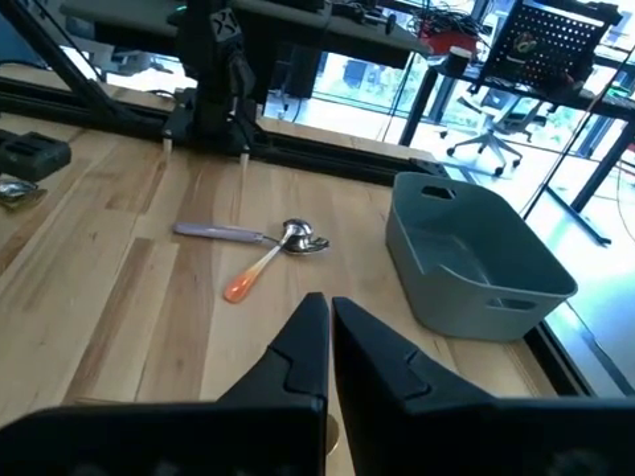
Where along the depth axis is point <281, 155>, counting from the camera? 63.7 cm.
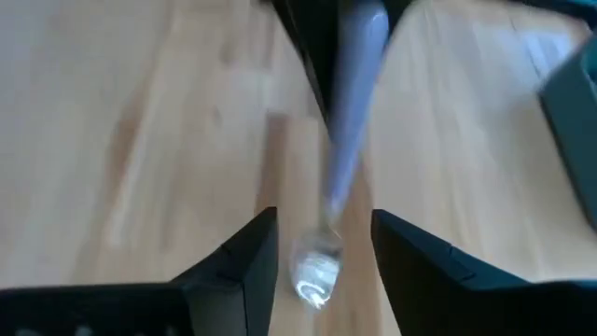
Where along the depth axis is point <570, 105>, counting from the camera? 28.1 cm.
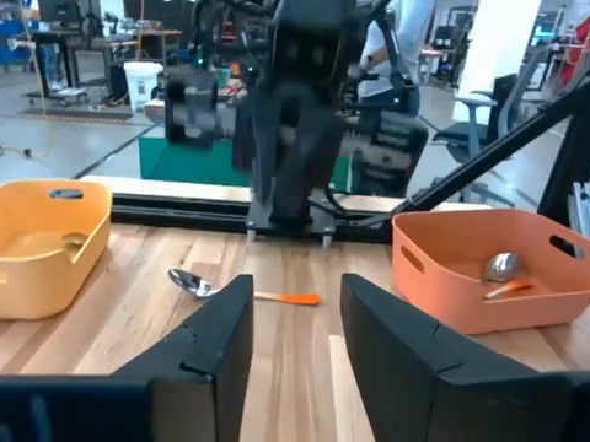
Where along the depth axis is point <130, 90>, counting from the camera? 476.4 cm.
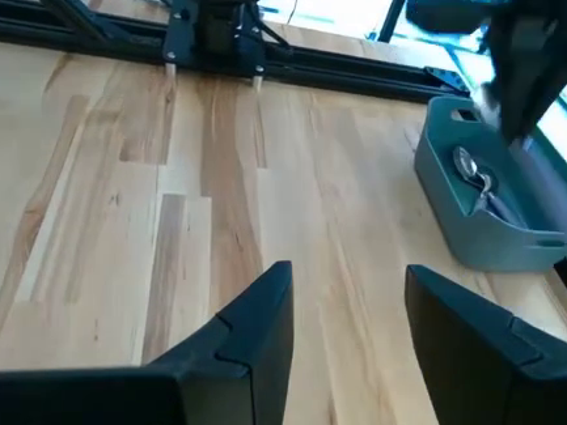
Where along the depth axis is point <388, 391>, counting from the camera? 31.3 cm.
